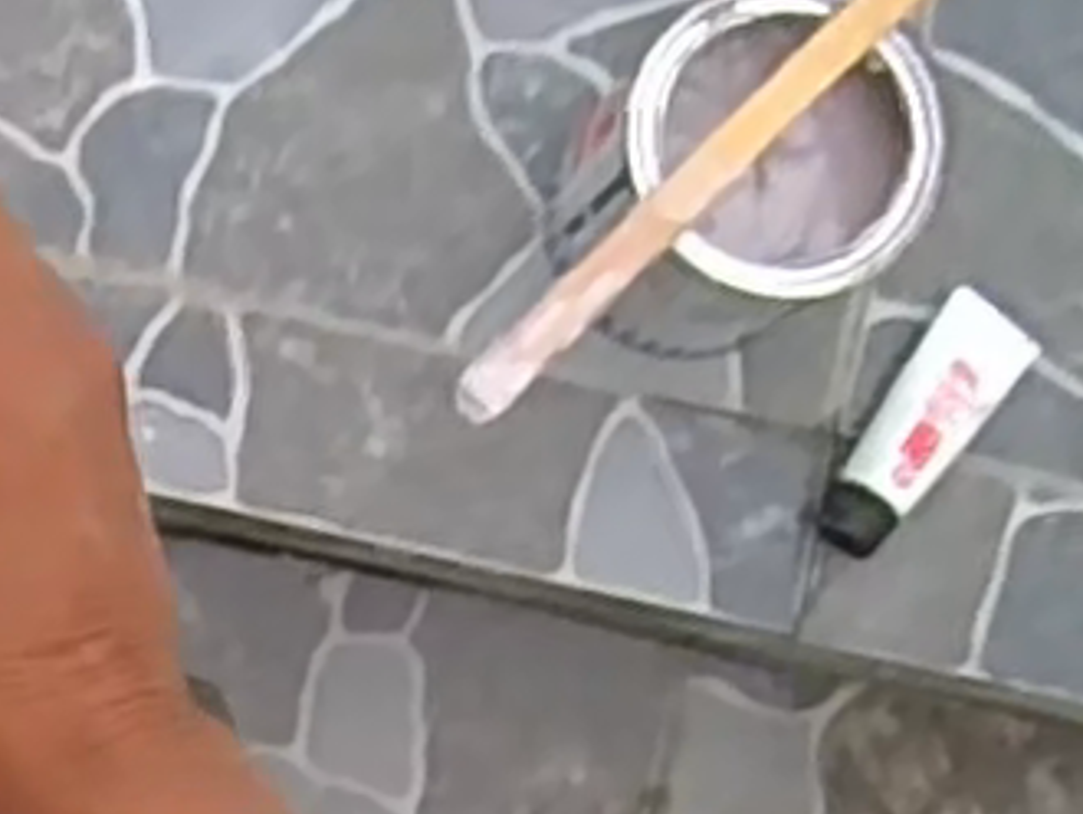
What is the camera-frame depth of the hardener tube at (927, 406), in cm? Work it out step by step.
Edges: (1004, 314), (829, 543)
Real span parallel to the image plane ≈ 10.7 cm
Span in the image = √((1004 - 829)² + (543 - 314)²) = 288 px
Focal length ≈ 2250 px
Distance = focal length · real span / span in the image = 2250 · 10.7 / 288 = 83.6 cm
